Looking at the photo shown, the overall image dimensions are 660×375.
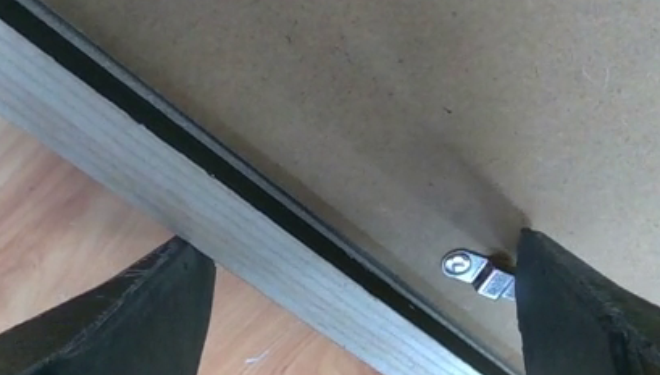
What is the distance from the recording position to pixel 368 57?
12.4cm

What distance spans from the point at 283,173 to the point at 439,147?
3.1cm

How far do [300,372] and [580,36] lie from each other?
11.3 centimetres

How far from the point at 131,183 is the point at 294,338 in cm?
7.1

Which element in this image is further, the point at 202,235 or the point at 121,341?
the point at 202,235

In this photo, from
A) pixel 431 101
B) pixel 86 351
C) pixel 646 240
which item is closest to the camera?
pixel 86 351

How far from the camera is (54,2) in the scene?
11.7cm

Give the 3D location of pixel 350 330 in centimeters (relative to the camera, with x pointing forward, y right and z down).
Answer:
(15.0, 0.5, 3.0)

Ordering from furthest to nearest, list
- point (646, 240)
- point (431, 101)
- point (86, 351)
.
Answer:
point (646, 240) → point (431, 101) → point (86, 351)

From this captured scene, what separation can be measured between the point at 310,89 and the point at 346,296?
4.4cm

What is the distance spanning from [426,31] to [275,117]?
3.2 centimetres

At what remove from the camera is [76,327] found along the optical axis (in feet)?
0.306

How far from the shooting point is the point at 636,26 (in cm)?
12.2

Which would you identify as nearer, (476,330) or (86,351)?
(86,351)

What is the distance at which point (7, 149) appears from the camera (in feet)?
0.478

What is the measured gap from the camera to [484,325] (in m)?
0.166

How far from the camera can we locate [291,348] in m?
0.182

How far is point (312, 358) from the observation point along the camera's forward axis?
7.27 inches

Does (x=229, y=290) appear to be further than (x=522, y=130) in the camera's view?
Yes

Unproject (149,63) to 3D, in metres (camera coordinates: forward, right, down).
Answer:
(0.124, -0.032, -0.022)

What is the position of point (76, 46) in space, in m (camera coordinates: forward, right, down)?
(0.120, -0.043, -0.024)

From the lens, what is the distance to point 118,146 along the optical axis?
0.123 m

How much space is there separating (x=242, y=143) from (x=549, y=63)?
5.9 centimetres
